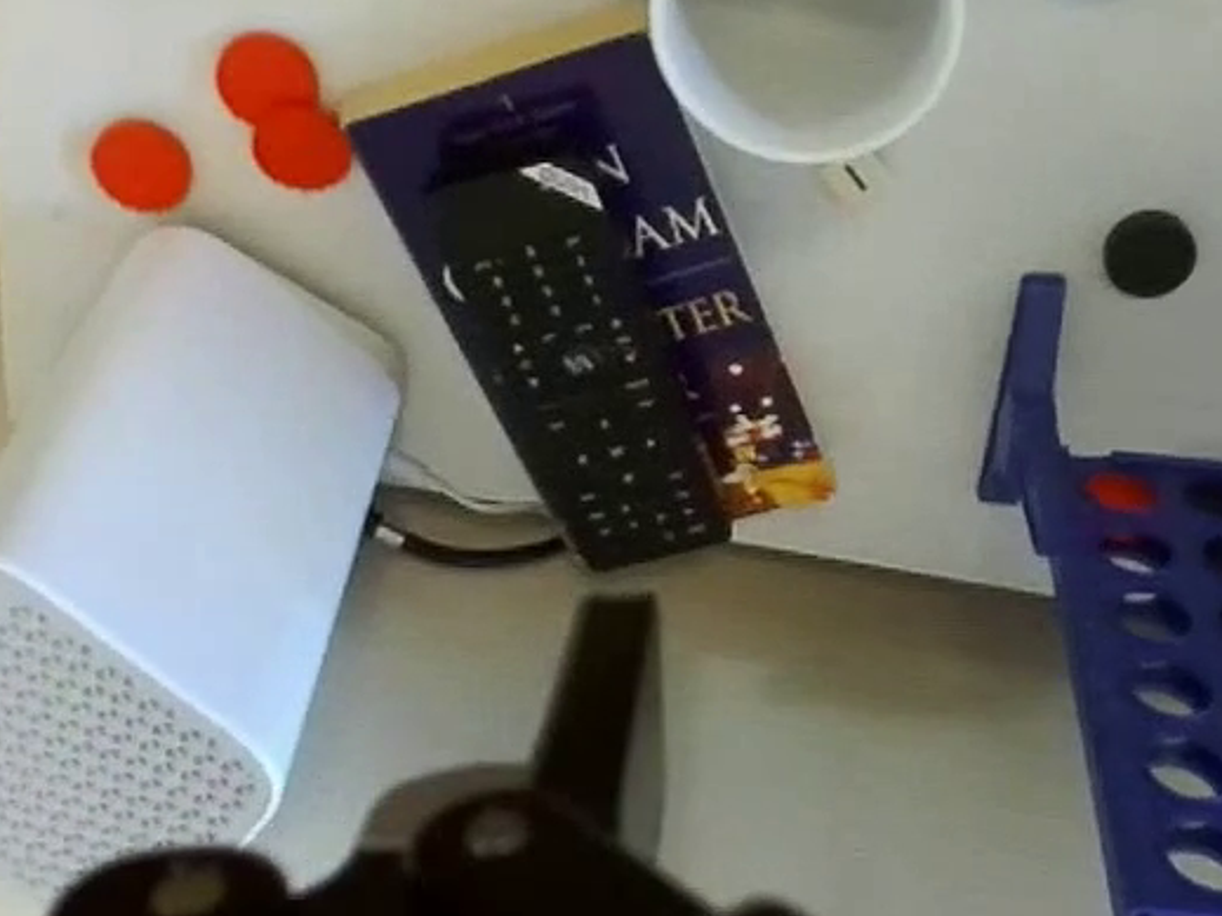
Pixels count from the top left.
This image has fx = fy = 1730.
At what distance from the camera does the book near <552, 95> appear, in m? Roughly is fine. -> I'd say 0.54 m.
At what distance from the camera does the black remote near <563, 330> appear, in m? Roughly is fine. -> I'd say 0.56 m.
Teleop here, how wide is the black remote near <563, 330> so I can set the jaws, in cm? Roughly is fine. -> 6 cm wide.
